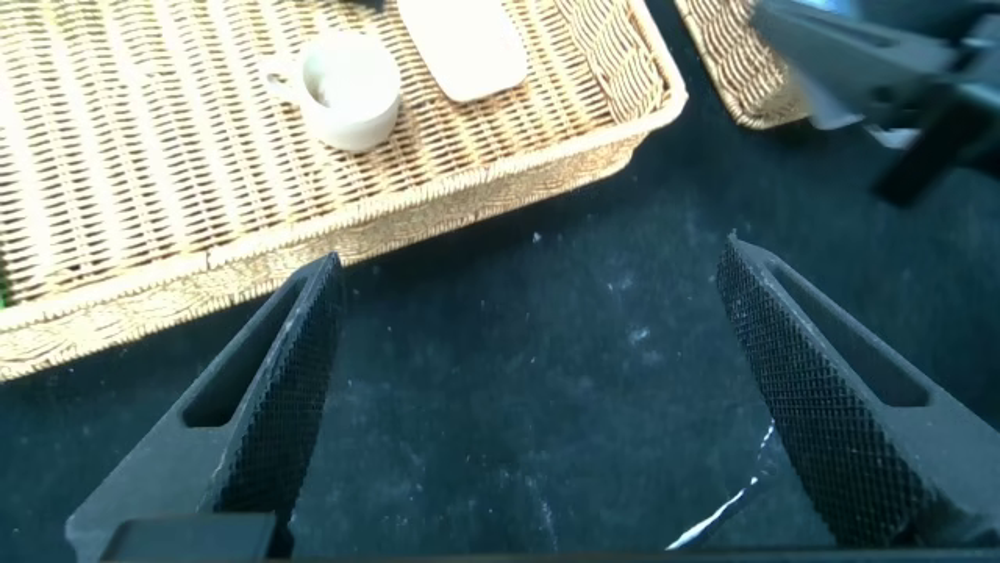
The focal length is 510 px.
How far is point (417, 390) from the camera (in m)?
0.279
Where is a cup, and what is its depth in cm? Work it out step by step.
Position in the image: (338, 78)
Edges: (300, 110), (397, 69)
Size in pixels = sqrt((397 - 300)^2 + (110 - 69)^2) = 105 px
Actual size ≈ 5.6 cm
Distance = focal length * actual size / size in pixels = 510 * 5.6 / 105 = 27.2 cm
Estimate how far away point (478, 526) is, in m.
0.267
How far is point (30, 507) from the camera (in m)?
0.228
